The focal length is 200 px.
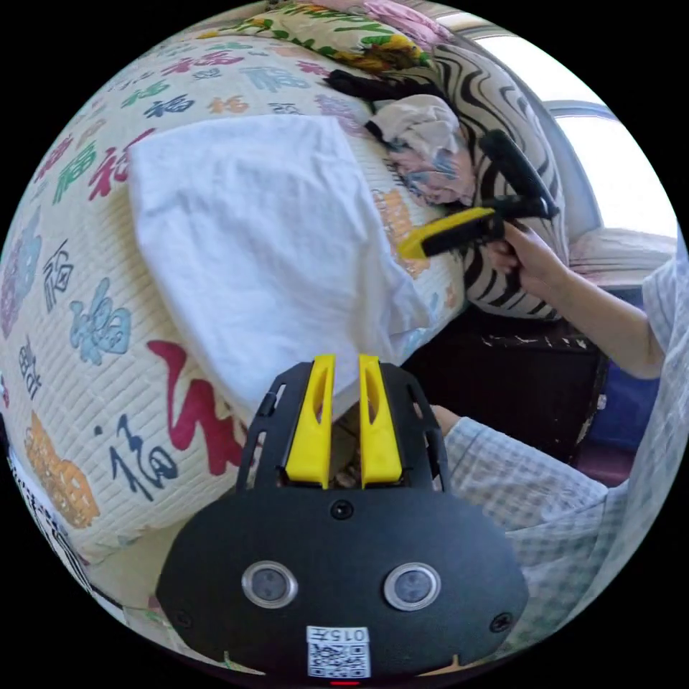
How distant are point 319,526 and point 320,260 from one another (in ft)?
0.82

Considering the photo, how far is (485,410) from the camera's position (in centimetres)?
51.6

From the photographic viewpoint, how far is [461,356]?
0.58 metres

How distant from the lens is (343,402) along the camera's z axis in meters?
0.29

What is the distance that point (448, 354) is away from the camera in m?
0.61

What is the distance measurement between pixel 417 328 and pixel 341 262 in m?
0.19

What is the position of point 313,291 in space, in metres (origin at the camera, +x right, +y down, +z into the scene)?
(-0.042, -0.070, 0.231)

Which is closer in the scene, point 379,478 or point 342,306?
point 379,478

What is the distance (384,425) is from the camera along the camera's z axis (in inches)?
3.02

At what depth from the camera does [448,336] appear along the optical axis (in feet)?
2.02

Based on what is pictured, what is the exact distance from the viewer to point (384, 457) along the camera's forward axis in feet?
0.21

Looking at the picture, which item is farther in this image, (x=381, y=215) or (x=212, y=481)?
(x=381, y=215)

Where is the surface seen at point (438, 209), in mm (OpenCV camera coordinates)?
(235, -369, 417)

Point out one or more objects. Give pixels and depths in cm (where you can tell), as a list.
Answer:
- white t-shirt [265, 237]: 19.5 cm
- striped pillow [507, 105]
- bed [79, 337]

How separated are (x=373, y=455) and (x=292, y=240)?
234 millimetres

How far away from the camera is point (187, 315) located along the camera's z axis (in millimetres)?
159

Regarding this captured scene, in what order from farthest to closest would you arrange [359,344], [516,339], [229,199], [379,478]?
[516,339]
[359,344]
[229,199]
[379,478]

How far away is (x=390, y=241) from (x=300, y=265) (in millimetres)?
188
